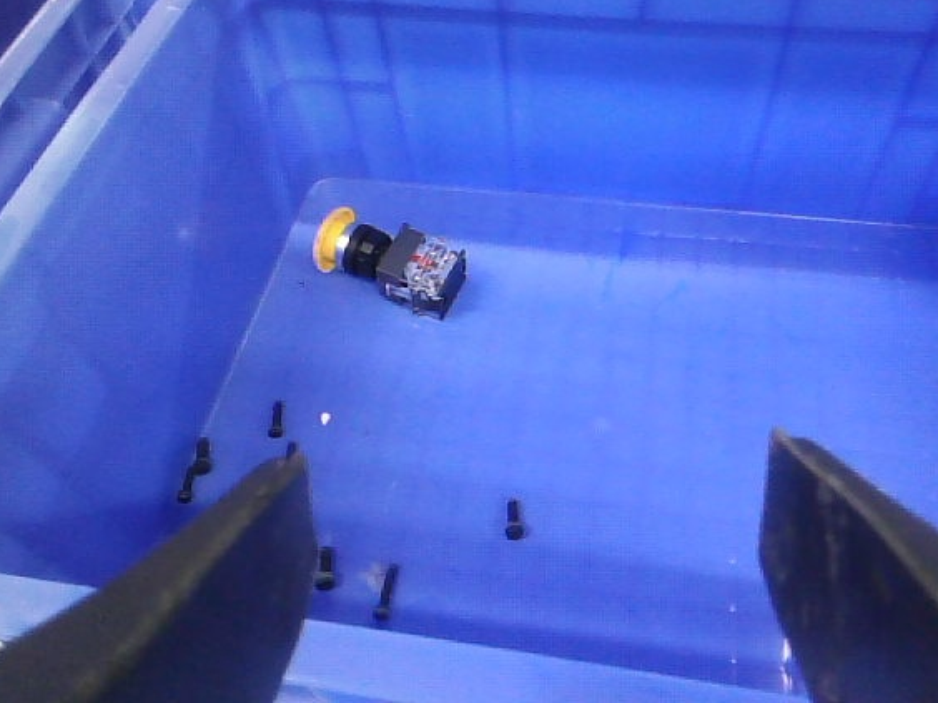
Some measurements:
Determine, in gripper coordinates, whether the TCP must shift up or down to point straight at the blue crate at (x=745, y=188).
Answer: To aim directly at the blue crate at (x=745, y=188), the end effector must shift, in its own frame, down.
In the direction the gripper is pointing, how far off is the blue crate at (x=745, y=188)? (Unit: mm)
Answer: The along-axis distance from the fingertips to the blue crate at (x=745, y=188) works out to 368mm.
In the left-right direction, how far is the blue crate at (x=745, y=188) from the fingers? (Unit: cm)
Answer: The left/right gap between the gripper fingers and the blue crate at (x=745, y=188) measures 12.4cm to the right.
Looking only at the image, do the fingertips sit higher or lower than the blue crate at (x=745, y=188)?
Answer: In the image, the fingertips appear lower than the blue crate at (x=745, y=188).
